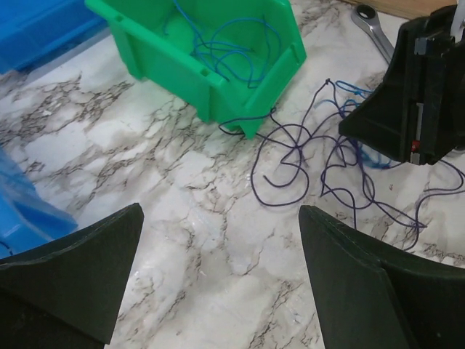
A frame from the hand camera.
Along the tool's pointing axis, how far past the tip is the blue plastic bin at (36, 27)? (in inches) 7.7 in.
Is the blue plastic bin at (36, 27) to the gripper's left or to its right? Left, as far as I can tell.
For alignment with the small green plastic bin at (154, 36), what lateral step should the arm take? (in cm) It's 6.1 cm left.
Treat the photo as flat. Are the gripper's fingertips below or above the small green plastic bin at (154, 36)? The gripper's fingertips appear below the small green plastic bin at (154, 36) in the photo.
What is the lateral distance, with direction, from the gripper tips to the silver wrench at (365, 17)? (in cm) About 18.0 cm right.
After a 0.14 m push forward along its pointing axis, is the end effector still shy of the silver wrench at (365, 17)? yes
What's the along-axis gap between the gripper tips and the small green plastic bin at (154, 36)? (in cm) About 16.1 cm, forward only.
